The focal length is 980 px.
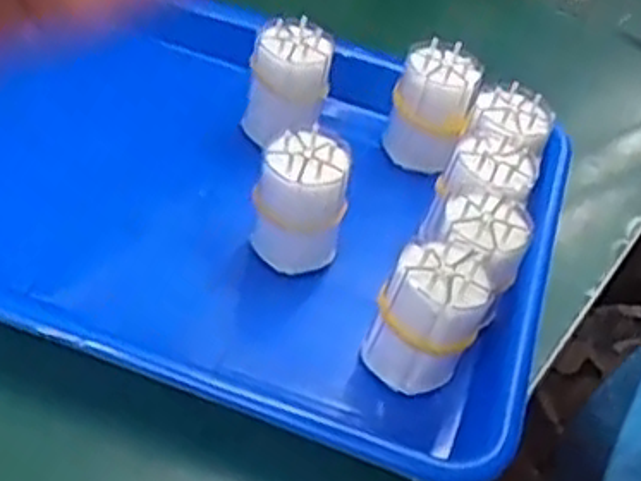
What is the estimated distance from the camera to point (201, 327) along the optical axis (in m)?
0.438

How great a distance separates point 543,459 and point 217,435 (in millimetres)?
470

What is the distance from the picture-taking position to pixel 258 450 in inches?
14.84

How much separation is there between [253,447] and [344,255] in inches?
4.57

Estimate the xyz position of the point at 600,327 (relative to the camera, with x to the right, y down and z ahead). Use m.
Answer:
(0.219, 0.068, 0.767)

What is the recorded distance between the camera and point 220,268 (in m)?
0.453

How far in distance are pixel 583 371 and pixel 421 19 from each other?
0.312m

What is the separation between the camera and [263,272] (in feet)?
1.474

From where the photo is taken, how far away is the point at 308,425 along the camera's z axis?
365 mm

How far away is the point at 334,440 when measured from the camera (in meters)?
0.364

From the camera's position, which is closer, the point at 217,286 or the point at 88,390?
the point at 88,390

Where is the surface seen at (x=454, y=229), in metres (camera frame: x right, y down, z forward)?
(0.054, -0.005, 0.399)

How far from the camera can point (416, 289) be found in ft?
1.236

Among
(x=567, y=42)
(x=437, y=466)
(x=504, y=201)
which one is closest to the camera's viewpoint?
(x=437, y=466)

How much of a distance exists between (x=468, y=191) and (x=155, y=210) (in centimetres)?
14.5

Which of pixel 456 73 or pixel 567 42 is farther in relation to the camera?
pixel 567 42

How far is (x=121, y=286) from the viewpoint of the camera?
1.450 ft

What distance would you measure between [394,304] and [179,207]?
0.129 metres

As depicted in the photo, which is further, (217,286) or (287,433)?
(217,286)

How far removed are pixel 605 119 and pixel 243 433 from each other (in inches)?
15.97

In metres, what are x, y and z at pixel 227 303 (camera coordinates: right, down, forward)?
(-0.042, 0.028, 0.444)

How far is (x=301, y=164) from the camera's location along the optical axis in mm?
413

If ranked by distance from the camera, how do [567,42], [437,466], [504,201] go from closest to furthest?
[437,466] → [504,201] → [567,42]
